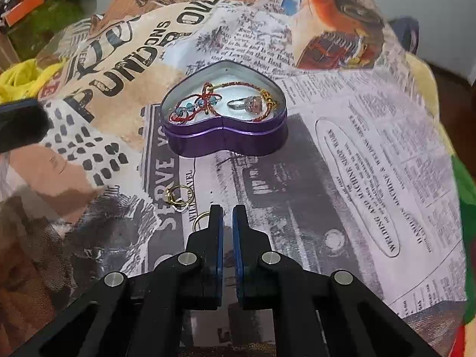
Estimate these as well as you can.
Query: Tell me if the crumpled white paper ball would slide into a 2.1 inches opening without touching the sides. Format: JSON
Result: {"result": null}
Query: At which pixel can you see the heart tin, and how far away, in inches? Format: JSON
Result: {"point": [227, 136], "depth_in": 7.0}
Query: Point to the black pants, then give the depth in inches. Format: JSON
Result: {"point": null, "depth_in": null}
